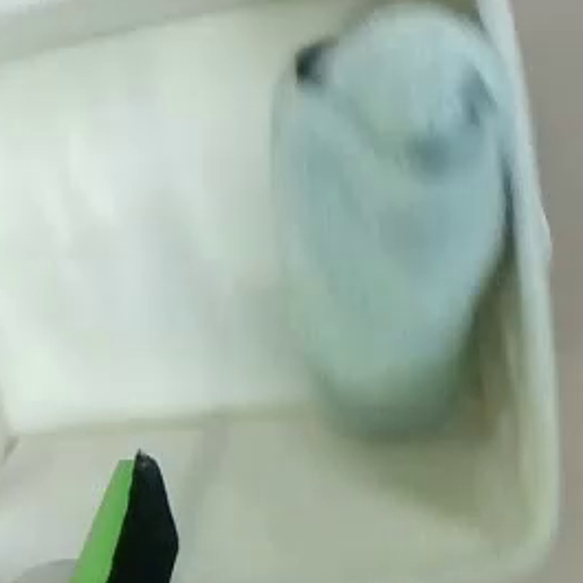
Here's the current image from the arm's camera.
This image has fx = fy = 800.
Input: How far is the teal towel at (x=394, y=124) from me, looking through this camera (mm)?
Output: 202
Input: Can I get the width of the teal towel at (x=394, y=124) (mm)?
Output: 69
